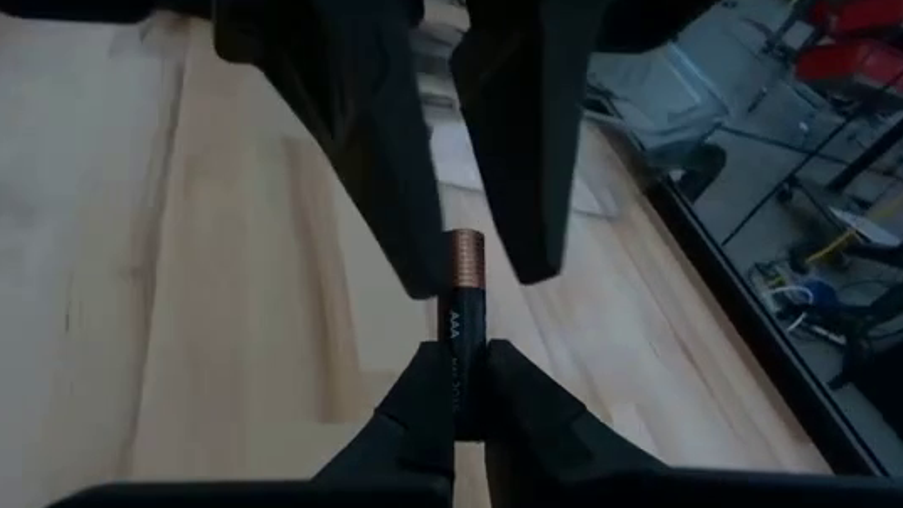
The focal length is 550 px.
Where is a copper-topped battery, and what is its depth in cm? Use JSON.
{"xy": [468, 239], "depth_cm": 11.1}
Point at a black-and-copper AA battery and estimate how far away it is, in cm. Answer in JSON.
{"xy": [459, 306], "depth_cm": 10.7}
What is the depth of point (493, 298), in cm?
32.4
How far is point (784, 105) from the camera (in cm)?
379.9
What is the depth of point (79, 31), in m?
0.353
